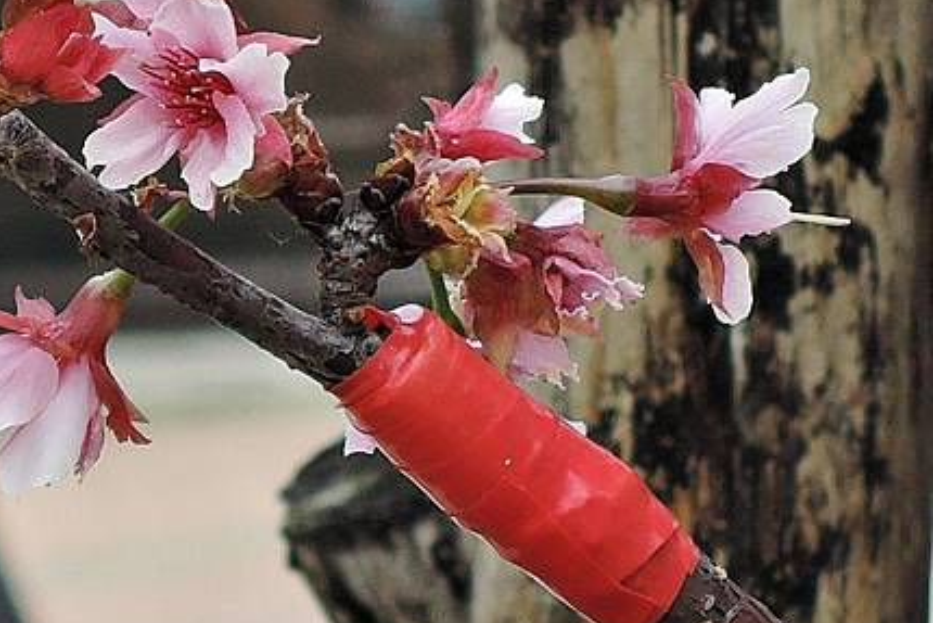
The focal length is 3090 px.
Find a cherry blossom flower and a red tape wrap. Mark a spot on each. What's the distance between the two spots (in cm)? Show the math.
Cherry blossom flower: at (727, 181), depth ≈ 39.7 cm
Red tape wrap: at (519, 476), depth ≈ 38.7 cm
Offset across the image ≈ 4.6 cm
Depth offset = 39.7 - 38.7 = 1.0 cm
Straight-line distance = √(offset across the image² + depth offset²) = √(4.6² + 1.0²) = 4.7 cm
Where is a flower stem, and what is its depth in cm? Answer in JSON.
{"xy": [584, 189], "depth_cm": 39.9}
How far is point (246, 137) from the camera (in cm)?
37.6
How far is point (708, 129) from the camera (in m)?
0.401
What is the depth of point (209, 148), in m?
0.382
